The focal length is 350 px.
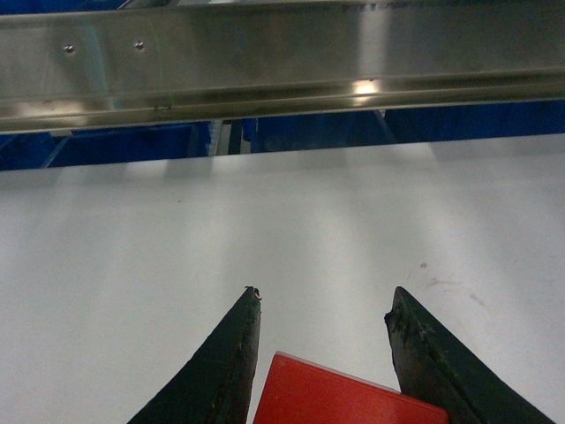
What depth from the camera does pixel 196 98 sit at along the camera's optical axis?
1.095 feet

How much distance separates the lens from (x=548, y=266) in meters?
0.337

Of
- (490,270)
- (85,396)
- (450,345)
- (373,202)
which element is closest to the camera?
(450,345)

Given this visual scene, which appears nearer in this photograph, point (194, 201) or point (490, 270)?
point (490, 270)

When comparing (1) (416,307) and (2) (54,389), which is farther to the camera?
(2) (54,389)

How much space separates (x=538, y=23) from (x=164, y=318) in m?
0.418

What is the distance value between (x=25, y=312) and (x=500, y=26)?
0.494 meters

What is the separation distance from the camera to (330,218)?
378 millimetres

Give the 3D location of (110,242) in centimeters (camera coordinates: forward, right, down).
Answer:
(36.3, -18.7, 2.3)

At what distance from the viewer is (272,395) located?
0.224ft

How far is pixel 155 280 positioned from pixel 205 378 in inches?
11.53

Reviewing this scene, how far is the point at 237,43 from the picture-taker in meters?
0.296

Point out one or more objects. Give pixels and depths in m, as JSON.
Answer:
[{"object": "magnetic block", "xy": [349, 392], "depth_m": 0.068}]

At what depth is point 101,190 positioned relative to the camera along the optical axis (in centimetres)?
41.1

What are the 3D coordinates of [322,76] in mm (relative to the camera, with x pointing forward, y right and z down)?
(328, 29, -134)

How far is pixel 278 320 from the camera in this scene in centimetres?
30.7

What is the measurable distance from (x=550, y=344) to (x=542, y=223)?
0.137 m

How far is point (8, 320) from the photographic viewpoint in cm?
31.2
